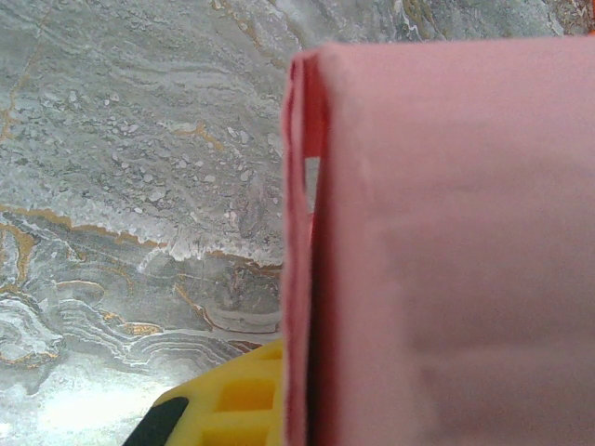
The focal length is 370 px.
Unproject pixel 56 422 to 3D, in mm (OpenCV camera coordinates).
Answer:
(-96, 77, 140)

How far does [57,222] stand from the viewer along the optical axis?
0.439 ft

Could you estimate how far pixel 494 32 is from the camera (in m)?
0.22

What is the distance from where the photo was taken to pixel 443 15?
204mm

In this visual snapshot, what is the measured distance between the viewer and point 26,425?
0.447ft

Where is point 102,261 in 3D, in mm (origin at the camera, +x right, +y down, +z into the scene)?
(-78, 15, 142)

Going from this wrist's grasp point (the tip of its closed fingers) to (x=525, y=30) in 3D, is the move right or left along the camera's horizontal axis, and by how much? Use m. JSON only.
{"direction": "right", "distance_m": 0.144}

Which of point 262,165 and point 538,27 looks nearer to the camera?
point 262,165

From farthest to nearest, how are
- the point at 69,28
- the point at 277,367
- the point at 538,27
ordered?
the point at 538,27 > the point at 69,28 > the point at 277,367

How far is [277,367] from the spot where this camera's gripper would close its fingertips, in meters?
0.02

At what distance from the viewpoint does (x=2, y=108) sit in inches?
4.86

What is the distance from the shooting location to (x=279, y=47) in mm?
164

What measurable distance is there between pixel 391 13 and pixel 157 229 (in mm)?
159

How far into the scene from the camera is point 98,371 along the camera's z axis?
0.14 metres

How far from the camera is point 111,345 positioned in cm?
14.6

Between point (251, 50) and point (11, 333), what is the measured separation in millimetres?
145

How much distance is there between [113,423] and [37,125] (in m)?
0.12

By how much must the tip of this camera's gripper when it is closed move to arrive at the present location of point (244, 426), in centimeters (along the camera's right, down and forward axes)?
(-1.0, -0.3, -3.5)

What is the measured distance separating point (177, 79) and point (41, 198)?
6.8cm

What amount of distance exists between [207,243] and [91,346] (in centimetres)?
6.0

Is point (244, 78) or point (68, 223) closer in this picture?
point (68, 223)

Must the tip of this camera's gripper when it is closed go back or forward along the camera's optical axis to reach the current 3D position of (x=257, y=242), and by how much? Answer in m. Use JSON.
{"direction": "forward", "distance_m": 0.076}

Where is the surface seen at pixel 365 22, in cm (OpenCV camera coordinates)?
(3.2, -10.1, 18.2)

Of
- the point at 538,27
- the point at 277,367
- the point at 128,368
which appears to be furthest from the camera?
the point at 538,27

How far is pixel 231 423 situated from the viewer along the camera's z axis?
5.8 centimetres

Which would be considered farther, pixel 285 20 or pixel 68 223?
pixel 285 20
